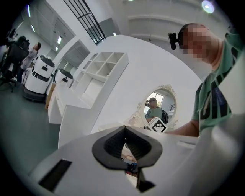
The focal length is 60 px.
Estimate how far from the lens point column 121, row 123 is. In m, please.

0.839 metres.

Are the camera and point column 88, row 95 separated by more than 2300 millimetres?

Nope.

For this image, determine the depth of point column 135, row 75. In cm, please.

102.5 centimetres.

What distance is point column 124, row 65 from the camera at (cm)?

109.7 centimetres.

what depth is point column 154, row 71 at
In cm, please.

93.8 centimetres.

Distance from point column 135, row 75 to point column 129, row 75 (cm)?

10.7 centimetres.

